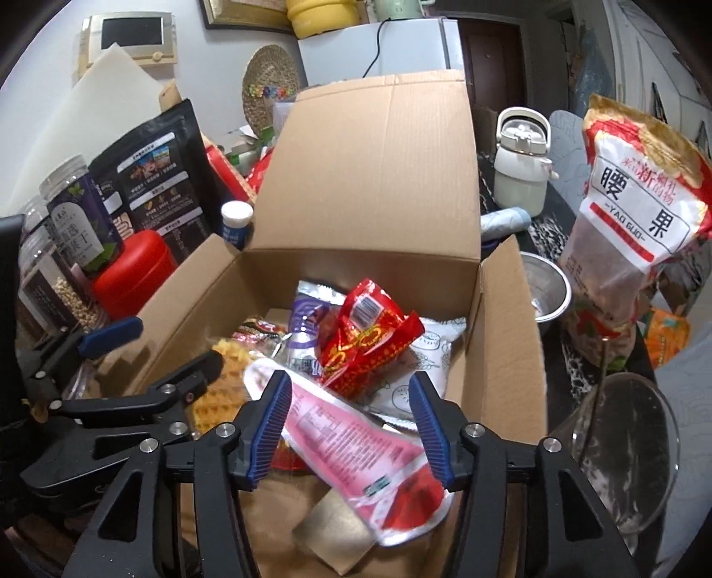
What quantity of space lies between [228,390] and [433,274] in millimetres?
188

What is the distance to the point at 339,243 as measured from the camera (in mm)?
238

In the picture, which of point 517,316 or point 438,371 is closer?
point 517,316

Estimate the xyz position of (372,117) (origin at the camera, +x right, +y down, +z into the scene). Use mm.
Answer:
(24, -205, 251)

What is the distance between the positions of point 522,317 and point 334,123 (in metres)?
0.280

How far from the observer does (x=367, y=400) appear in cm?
19.7

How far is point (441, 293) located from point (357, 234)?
0.294 ft

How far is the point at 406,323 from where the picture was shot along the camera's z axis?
0.167 metres

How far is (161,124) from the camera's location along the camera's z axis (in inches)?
8.25

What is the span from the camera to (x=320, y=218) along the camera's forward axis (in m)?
0.248

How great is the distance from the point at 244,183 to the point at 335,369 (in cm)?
24.3

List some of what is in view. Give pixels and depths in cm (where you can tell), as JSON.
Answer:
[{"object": "open cardboard box", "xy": [370, 178], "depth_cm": 23.8}, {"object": "cashew bag", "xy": [632, 222]}, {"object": "purple pack", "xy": [307, 329], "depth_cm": 22.1}, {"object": "pink pouch", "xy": [356, 440], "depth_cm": 14.7}, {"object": "red pack", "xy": [370, 338], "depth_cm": 19.0}, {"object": "red canister", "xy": [134, 276], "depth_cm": 19.8}]

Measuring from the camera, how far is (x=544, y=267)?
23.1 centimetres

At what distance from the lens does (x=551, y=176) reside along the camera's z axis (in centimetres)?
33.4

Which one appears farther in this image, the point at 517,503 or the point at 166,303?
the point at 166,303

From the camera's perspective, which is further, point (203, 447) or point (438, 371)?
point (438, 371)

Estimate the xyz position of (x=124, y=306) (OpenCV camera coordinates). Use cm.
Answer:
(-22.0, 0.3, 20.0)

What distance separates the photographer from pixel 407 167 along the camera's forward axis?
227 mm
